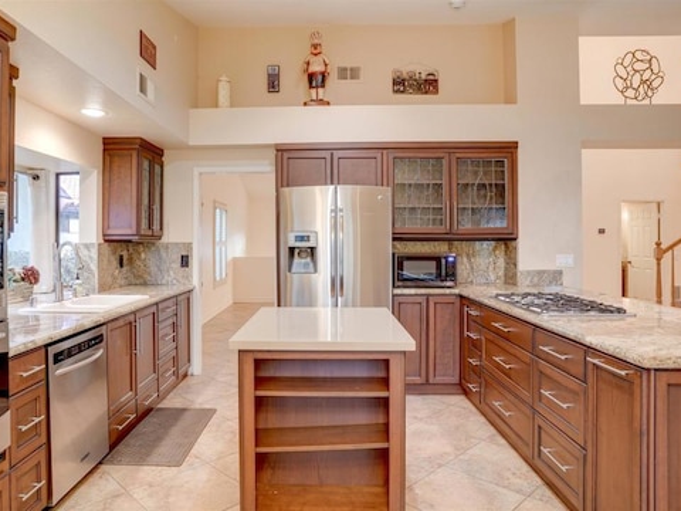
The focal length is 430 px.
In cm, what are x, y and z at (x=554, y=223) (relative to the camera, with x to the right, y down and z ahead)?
(187, -28, 400)

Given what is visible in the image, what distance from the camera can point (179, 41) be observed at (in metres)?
3.70

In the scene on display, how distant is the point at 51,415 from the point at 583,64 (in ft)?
28.4

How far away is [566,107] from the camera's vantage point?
4.02 m

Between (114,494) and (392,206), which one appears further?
(392,206)

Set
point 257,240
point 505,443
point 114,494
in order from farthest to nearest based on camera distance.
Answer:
point 257,240
point 505,443
point 114,494

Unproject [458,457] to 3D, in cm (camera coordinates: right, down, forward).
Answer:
(71, 122, 270)

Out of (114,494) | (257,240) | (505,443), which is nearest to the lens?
(114,494)

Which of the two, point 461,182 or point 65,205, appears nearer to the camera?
point 65,205

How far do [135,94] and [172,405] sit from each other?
2337 millimetres

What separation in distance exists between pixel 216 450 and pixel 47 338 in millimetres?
1271

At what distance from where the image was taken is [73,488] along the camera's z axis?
2.18m

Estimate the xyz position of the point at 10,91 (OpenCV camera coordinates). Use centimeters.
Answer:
(-147, -73, 182)

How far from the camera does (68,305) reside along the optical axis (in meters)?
2.74

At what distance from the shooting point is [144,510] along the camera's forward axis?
2.07m

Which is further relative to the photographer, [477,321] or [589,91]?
[589,91]

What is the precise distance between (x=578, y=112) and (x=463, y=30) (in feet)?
4.34

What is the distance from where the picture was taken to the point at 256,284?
29.7 feet

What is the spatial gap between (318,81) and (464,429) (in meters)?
3.16

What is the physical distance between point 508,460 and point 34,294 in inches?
133

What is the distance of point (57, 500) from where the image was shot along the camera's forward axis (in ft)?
6.55

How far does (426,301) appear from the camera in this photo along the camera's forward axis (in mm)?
3760

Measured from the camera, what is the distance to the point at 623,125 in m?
4.06
